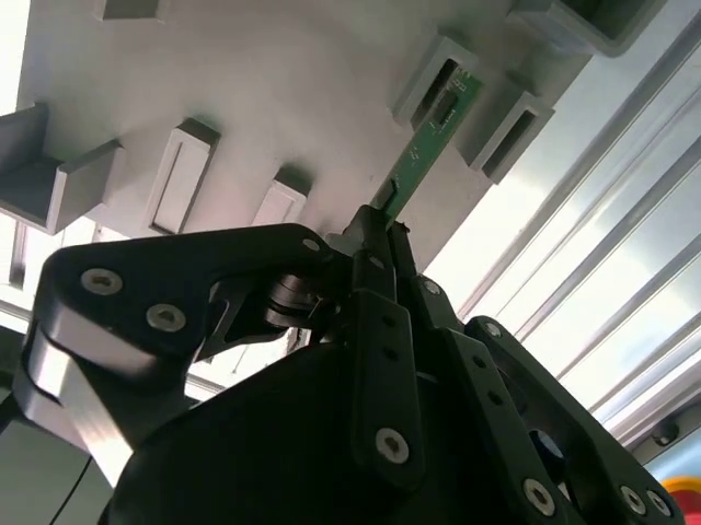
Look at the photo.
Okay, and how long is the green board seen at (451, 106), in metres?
0.054 m end to end.
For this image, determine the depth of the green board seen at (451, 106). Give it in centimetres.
About 14.9 cm.
